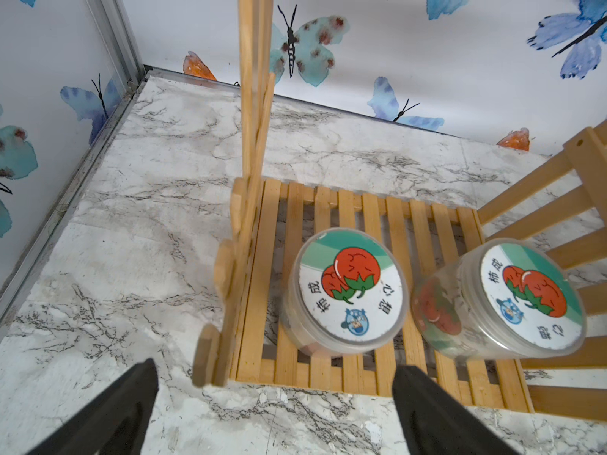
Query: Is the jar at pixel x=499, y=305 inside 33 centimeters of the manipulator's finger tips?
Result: Yes.
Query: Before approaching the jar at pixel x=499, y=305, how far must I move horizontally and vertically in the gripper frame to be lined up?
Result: Right: 14.8 centimeters, down: 2.8 centimeters.
